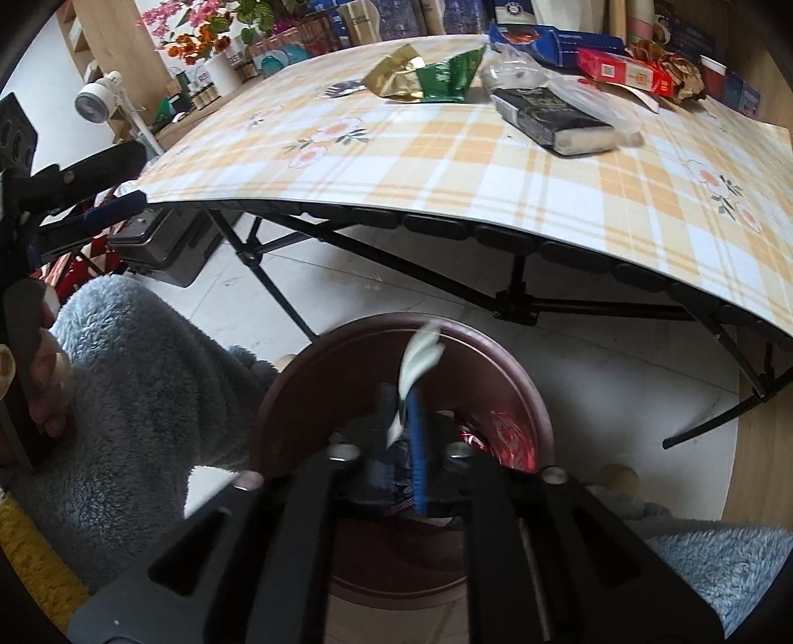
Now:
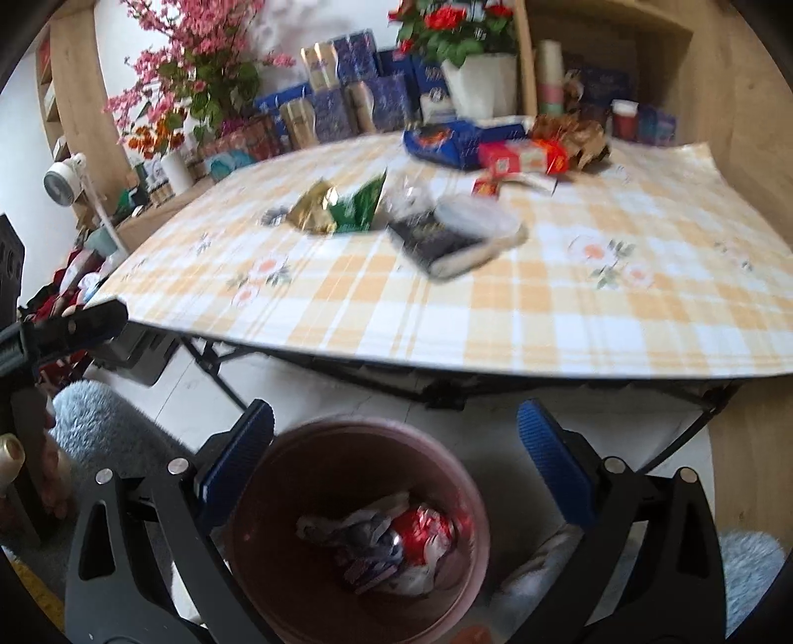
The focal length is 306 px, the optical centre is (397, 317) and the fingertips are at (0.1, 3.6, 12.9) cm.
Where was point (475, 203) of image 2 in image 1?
[590, 93]
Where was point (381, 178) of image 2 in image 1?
[480, 51]
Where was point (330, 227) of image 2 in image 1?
[415, 93]
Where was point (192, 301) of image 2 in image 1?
[239, 170]
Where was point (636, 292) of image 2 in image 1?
[750, 231]
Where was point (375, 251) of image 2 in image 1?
[476, 120]
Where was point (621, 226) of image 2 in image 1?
[727, 166]
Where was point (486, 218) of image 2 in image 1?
[605, 108]
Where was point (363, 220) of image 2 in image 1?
[458, 88]
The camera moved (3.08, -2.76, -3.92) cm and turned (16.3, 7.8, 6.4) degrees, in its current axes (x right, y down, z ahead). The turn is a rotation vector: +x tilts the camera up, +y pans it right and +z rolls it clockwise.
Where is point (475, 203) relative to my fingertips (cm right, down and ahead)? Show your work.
Same point in image 1: (590, 93)
Lens distortion: too large to triangulate
Depth by eye ≈ 22.2 cm
Right of the camera ≈ 6.1 cm
Down from the camera ≈ -8.9 cm
From the fingertips = (right, down, depth) - fingertips = (6.1, -8.9, 22.2) - (0.1, 3.6, 12.9) = (6.0, -12.5, 9.3) cm
Between the fingers? no
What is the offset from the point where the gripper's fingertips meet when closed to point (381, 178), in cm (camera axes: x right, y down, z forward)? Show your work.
Same point in image 1: (480, 51)
Lens distortion: too large to triangulate
Depth by eye ≈ 24.8 cm
Right of the camera ≈ -1.4 cm
Down from the camera ≈ -12.2 cm
From the fingertips = (right, down, depth) - fingertips = (-1.4, -12.2, 24.8) - (0.1, 3.6, 12.9) = (-1.5, -15.8, 11.9) cm
Between the fingers? no
